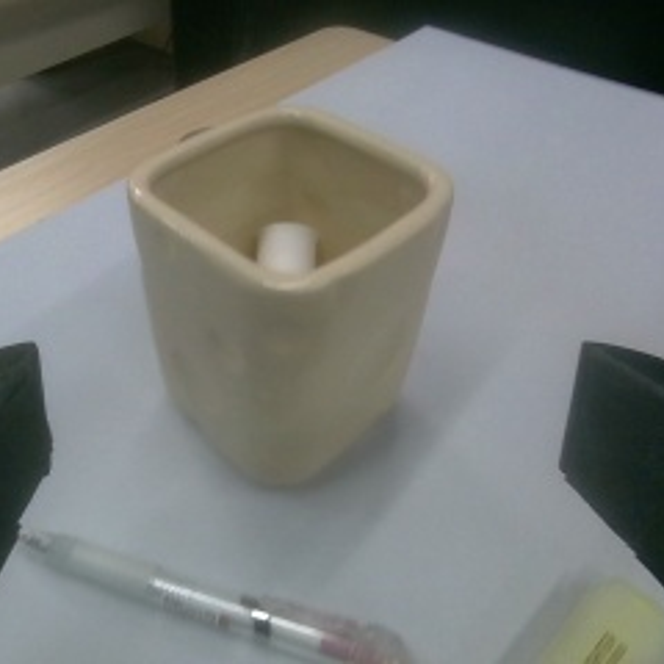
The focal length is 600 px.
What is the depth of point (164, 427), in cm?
25.1
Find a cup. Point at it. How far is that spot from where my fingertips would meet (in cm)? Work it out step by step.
Where the fingertips would meet: pixel (295, 372), depth ≈ 11.4 cm
Cup: pixel (291, 291), depth ≈ 15.1 cm
Ahead = object depth - fingertip depth = 15.1 - 11.4 = 3.7 cm
Right of the fingertips ≈ 0.2 cm
Down from the fingertips ≈ -1.8 cm
Distance = √(ahead² + right² + down²) = √(3.7² + 0.2² + (-1.8)²) = 4.1 cm
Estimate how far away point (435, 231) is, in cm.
17.7
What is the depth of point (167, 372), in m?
0.234
